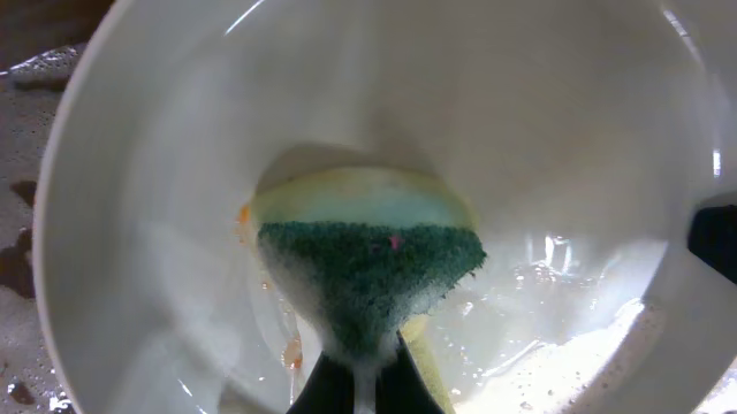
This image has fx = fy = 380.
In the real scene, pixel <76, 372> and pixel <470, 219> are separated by 10.3 cm, point to point.
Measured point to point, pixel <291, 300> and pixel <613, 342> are 10.3 cm apart.
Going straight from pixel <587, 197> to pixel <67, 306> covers 13.2 cm.
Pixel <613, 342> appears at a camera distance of 11.8 cm.
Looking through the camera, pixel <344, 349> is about 7.4 cm away.
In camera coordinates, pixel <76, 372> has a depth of 8.8 cm.
